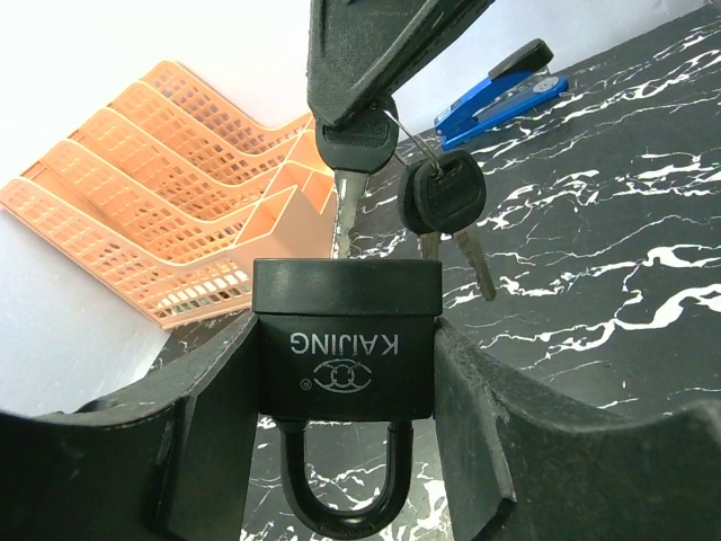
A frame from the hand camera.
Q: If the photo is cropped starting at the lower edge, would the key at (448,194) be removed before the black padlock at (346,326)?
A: no
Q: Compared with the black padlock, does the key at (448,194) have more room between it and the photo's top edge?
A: no
